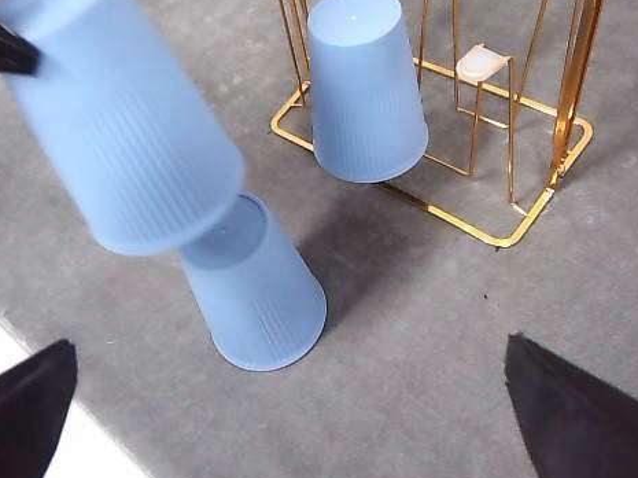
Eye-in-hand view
Which is farther from the spot the photo was taken from, the spot at (170, 205) or the spot at (463, 15)?
=> the spot at (463, 15)
Work out how far the spot at (280, 202) is from the camera's viewpoint.
=> Approximately 48.6 centimetres.
Identify whichever of the spot at (191, 430) and the spot at (137, 72) lies farther from the camera.
=> The spot at (191, 430) is further away.
What's the distance to the spot at (132, 96) from the camera position?
=> Its depth is about 21.2 centimetres.
distance camera the spot at (475, 149)
=> It's about 48.0 centimetres away.
